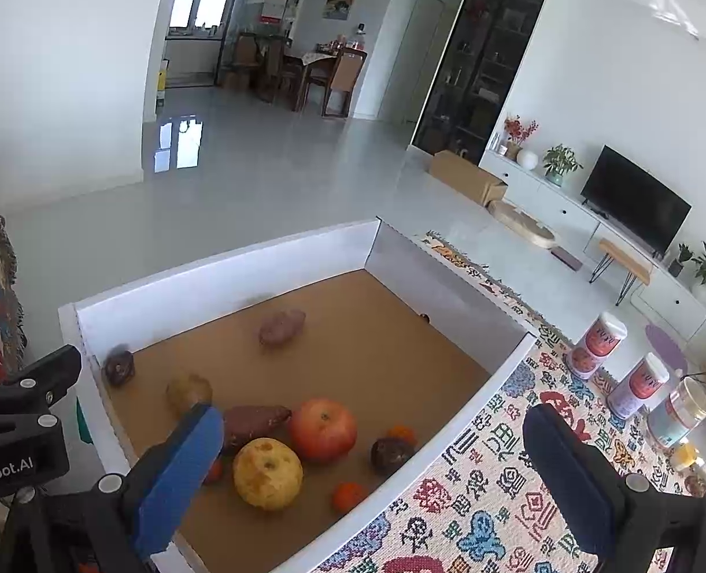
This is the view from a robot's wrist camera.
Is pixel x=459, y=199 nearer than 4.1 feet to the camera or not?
No
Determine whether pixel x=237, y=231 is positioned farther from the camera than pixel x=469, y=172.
No
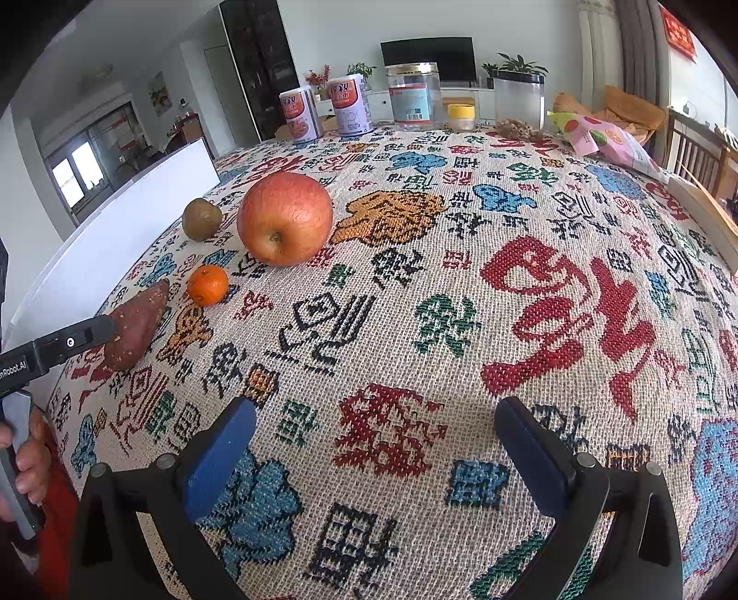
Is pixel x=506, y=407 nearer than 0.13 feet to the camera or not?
No
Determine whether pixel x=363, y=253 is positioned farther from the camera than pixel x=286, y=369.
Yes
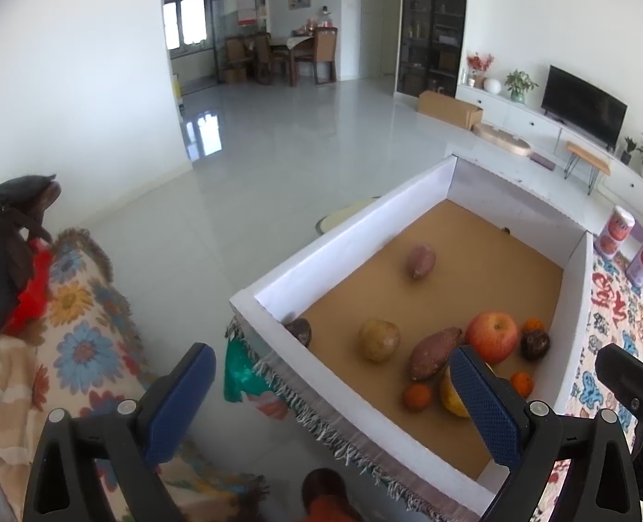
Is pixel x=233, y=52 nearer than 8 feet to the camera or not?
No
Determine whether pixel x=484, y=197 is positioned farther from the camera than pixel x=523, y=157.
No
